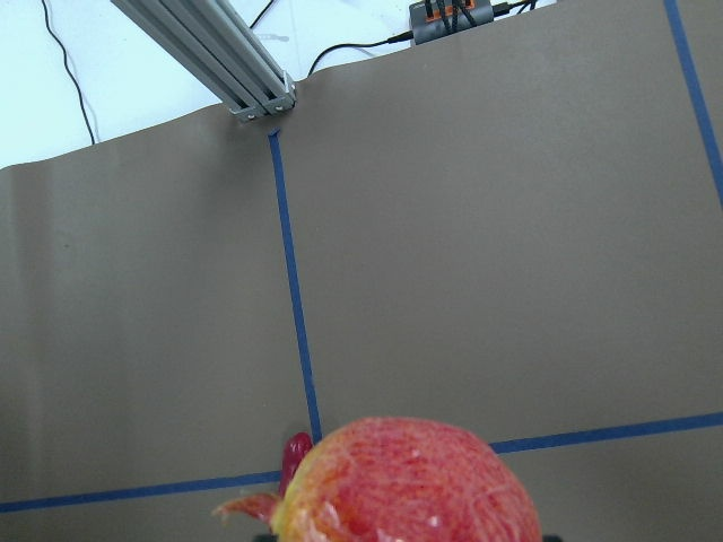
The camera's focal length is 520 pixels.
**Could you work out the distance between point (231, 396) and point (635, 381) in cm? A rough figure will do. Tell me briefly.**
The segment joining point (231, 396) and point (635, 381) has a length of 38 cm.

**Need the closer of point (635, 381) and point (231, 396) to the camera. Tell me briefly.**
Out of point (635, 381) and point (231, 396), closest to the camera is point (635, 381).

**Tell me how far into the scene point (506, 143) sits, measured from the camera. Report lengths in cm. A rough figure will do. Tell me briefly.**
Point (506, 143) appears at a camera distance of 50 cm.

